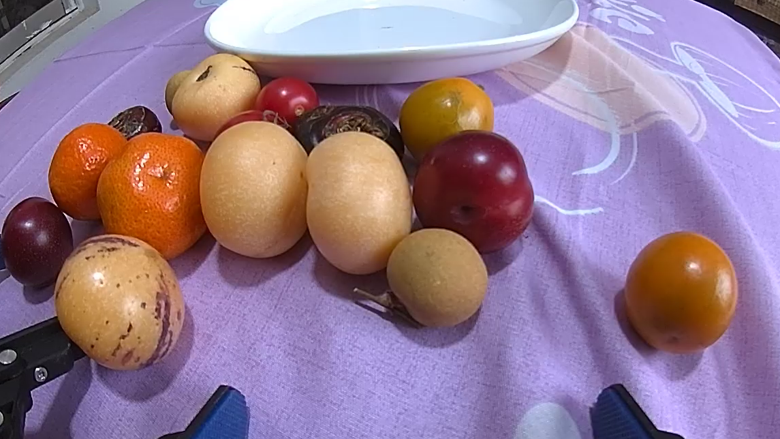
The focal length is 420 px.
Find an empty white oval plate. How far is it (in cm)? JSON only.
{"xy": [391, 20], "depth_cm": 26.5}
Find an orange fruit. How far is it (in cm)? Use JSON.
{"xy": [680, 290], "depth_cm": 10.3}
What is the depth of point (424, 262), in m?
0.115
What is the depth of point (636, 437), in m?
0.082
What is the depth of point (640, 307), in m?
0.114
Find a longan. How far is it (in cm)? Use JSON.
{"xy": [437, 277], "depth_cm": 11.4}
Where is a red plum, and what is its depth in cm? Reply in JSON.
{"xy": [474, 190], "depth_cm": 12.2}
